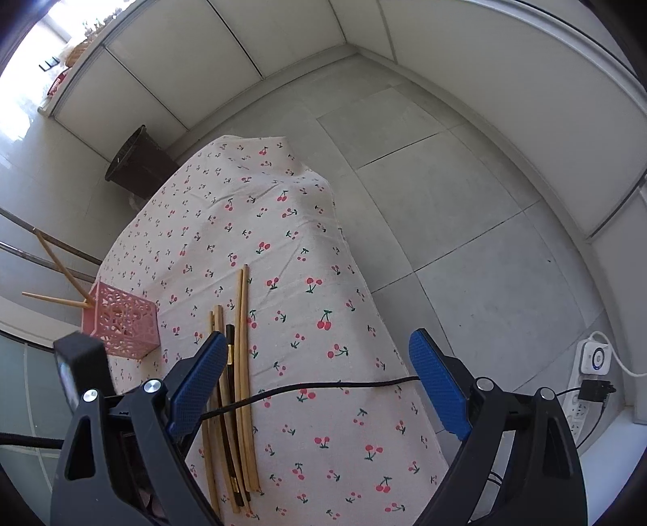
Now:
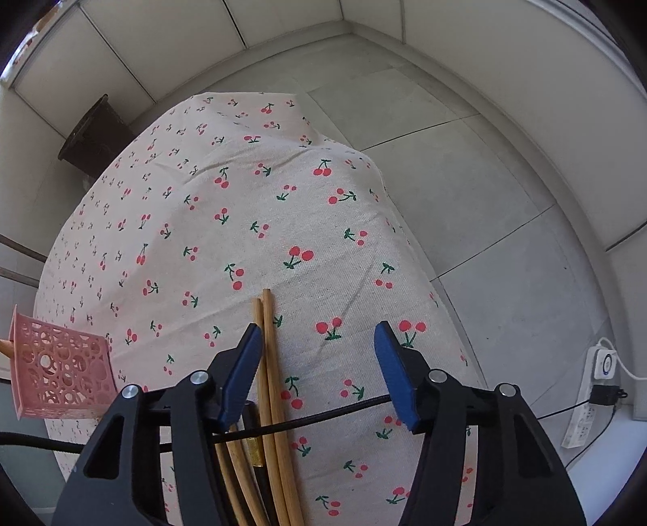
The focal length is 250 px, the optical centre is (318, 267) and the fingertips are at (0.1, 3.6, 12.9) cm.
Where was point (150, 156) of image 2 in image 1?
[186, 188]
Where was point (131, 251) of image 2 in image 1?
[176, 248]
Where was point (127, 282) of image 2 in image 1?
[173, 267]
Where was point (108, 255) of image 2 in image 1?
[160, 252]
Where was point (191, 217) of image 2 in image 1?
[211, 228]
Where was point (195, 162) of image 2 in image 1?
[214, 195]
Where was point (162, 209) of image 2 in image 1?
[195, 224]
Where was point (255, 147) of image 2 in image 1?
[247, 185]
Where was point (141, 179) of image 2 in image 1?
[181, 204]
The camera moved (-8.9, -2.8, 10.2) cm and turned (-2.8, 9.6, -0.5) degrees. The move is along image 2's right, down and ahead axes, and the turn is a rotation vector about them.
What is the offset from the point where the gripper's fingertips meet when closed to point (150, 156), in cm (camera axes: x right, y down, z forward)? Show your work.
Same point in image 1: (186, 188)
Lens distortion: too large to triangulate
Depth by eye ≈ 20.6 cm
Right of the camera ≈ -18.4 cm
Down from the camera ≈ -12.1 cm
Offset = (right, down, depth) − fingertips = (-18.4, -12.1, 20.6) − (0.1, 3.6, 12.9) = (-18.5, -15.7, 7.7) cm
Is that point where the fingertips would close? no
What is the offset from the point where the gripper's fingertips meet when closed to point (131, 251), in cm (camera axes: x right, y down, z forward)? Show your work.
Same point in image 1: (176, 248)
Lens distortion: large, but it mostly cancels out here
With the camera's turn undone = (176, 248) rotated by (2.8, -9.6, 0.5) degrees = (113, 231)
Parallax in y = 231 − 251 = -20 px
Pixels from centre = 231 − 267 = -36 px
Depth = (focal length × move down − pixels from centre × move ahead) ÷ parallax = (250 × (-2.8) − (-36) × 10.2) ÷ (-20) = (-700 − (-367.2)) ÷ (-20) = -332.8 ÷ (-20) = 16.6 cm
Right of the camera ≈ -15.8 cm
Down from the camera ≈ -1.4 cm
Offset = (right, down, depth) − fingertips = (-15.8, -1.4, 16.6) − (0.1, 3.6, 12.9) = (-15.9, -5.0, 3.7) cm
Is that point where the fingertips would close? no
